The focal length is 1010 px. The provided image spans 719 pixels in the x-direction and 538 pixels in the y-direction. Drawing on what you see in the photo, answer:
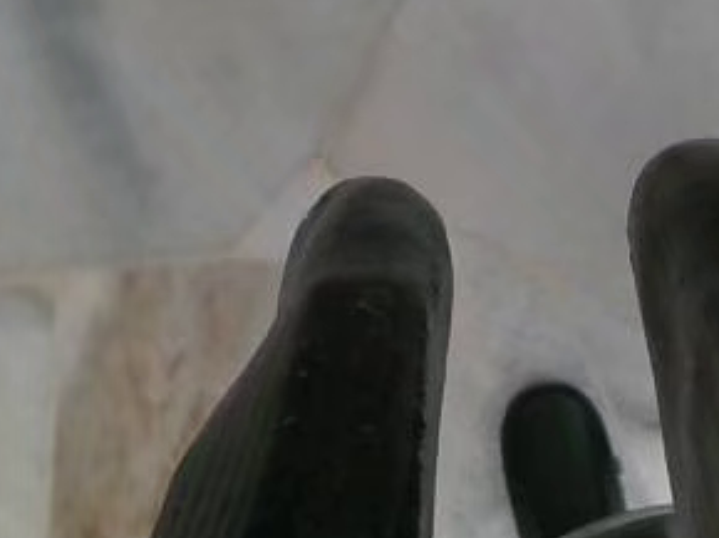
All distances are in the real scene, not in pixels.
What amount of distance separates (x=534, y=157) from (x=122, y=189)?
27.4 cm

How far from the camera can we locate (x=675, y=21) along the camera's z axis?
62.6 centimetres

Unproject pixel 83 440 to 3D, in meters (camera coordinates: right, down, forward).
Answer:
(-0.183, 0.112, 0.706)

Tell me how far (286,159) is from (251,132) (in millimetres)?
30

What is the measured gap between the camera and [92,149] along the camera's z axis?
2.258 ft

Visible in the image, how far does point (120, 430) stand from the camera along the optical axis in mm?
702

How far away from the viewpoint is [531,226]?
0.65 metres

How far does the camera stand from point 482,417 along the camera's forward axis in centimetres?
66.3

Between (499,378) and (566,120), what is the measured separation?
174mm

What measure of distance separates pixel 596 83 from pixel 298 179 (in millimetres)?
206

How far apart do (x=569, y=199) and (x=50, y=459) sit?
0.39 m

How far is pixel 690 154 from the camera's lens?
0.11 meters

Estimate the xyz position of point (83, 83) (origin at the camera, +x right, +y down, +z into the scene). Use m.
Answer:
(-0.185, -0.126, 0.687)

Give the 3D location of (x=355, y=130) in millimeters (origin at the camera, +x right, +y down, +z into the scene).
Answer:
(-3, -92, 662)

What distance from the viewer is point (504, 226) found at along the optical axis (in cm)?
65.1

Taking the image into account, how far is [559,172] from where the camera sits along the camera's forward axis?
64.3 centimetres

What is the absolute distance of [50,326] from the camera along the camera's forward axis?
70.2 cm

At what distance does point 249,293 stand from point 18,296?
0.515 ft
